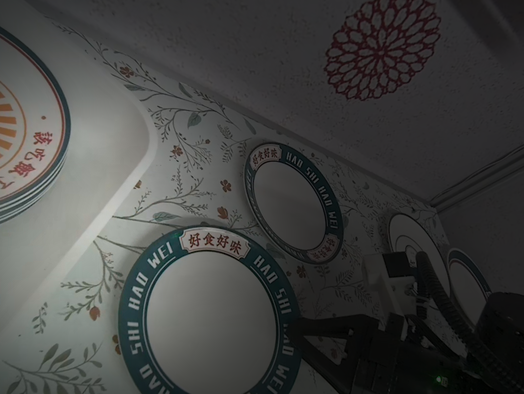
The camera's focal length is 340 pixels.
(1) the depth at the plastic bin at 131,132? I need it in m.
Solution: 0.306 m.
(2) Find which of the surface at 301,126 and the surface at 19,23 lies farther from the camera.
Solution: The surface at 301,126.
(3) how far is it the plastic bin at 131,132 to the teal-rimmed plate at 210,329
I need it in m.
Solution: 0.185 m.
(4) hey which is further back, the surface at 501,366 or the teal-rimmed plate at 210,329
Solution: The teal-rimmed plate at 210,329.
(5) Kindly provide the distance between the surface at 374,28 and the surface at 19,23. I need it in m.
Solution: 0.428 m.
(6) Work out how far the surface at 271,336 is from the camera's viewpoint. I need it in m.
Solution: 0.349 m.
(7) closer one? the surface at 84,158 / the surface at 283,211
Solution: The surface at 84,158.
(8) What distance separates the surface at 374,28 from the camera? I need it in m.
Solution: 0.501 m.
